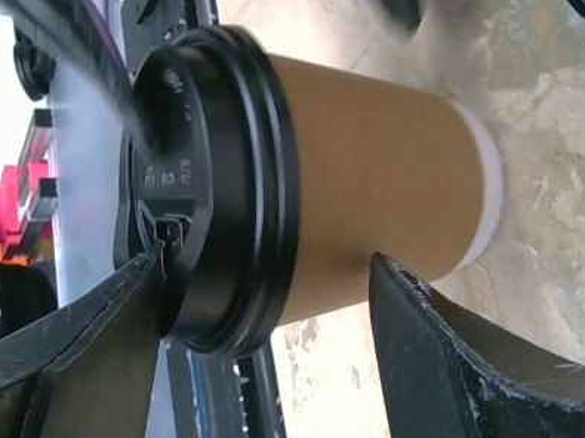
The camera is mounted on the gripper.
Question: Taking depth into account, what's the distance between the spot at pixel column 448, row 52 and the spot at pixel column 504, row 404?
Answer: roughly 15.6 centimeters

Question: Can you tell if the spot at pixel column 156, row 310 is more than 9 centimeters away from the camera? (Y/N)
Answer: Y

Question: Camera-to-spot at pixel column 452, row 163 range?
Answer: roughly 16.7 centimeters

